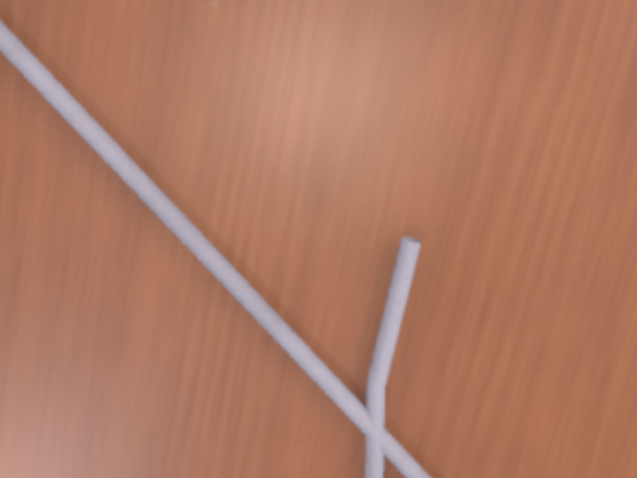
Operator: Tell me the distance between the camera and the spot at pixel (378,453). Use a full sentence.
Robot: Measured from the camera, the spot at pixel (378,453) is 0.223 metres away.
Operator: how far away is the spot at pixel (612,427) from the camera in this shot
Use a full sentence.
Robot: The range from the camera to the spot at pixel (612,427) is 0.228 metres.
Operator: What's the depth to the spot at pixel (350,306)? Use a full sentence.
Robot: Measured from the camera, the spot at pixel (350,306) is 0.219 metres away.
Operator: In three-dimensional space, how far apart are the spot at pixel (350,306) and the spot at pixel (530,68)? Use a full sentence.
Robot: The vector from the spot at pixel (350,306) to the spot at pixel (530,68) has a length of 0.068 metres.
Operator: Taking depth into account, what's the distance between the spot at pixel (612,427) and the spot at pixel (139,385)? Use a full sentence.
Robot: distance from the spot at pixel (612,427) to the spot at pixel (139,385) is roughly 0.118 metres
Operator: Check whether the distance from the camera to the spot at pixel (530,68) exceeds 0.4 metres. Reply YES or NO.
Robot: NO.
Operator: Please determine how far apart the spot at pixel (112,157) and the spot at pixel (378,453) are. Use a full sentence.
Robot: The distance of the spot at pixel (112,157) from the spot at pixel (378,453) is about 0.096 metres.
